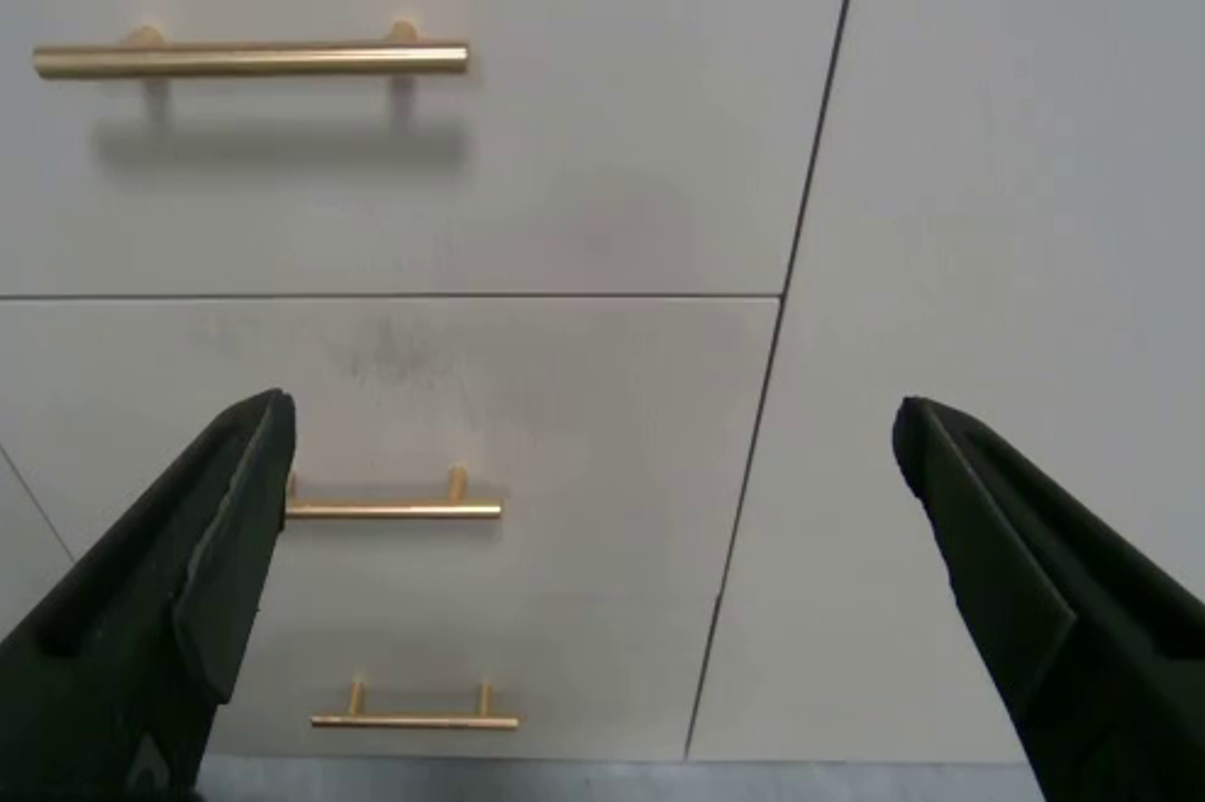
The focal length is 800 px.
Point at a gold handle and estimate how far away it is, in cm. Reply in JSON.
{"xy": [396, 57], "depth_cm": 24.6}
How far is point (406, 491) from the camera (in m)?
0.42
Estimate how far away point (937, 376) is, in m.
0.35
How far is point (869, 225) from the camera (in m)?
0.30
